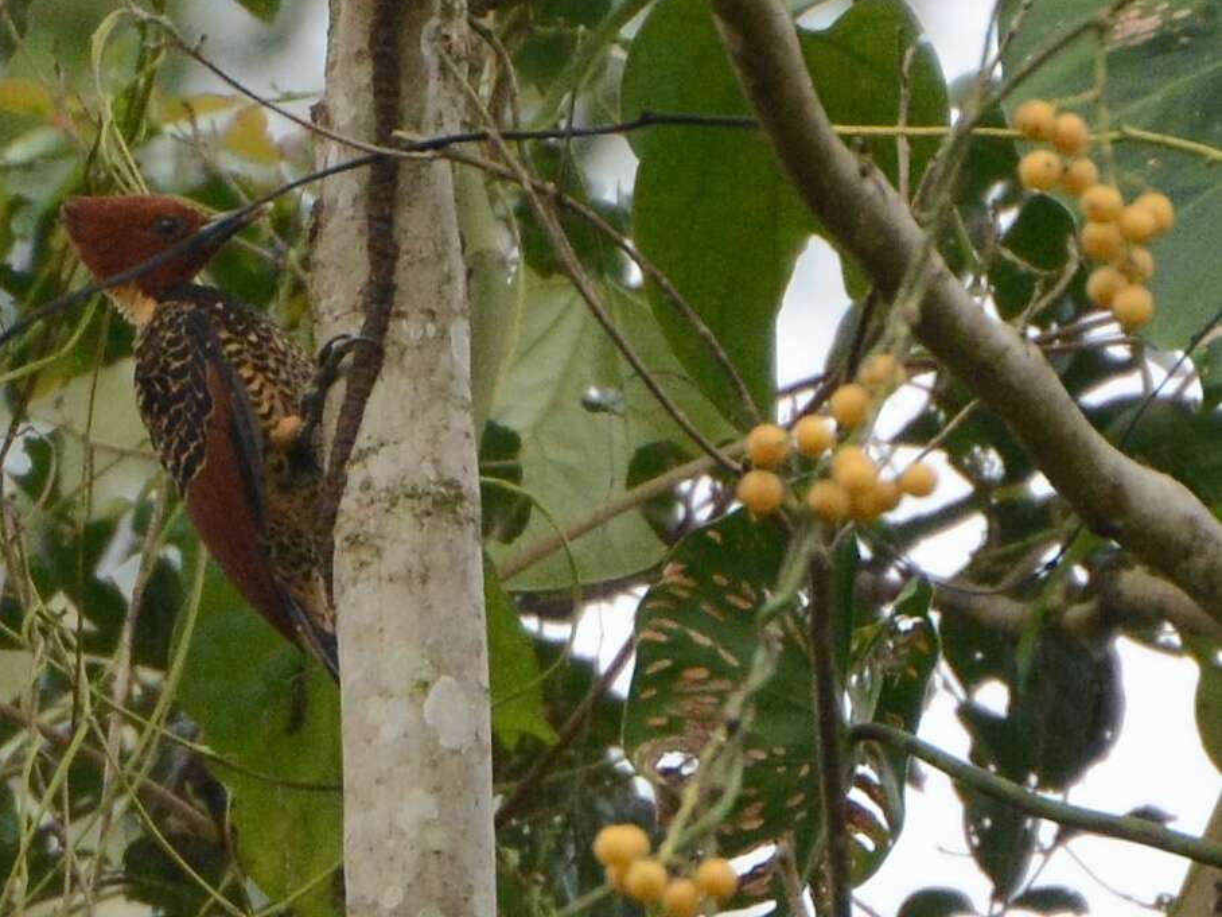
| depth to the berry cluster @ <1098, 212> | 1.2 m. |
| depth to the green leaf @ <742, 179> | 1.8 m. |
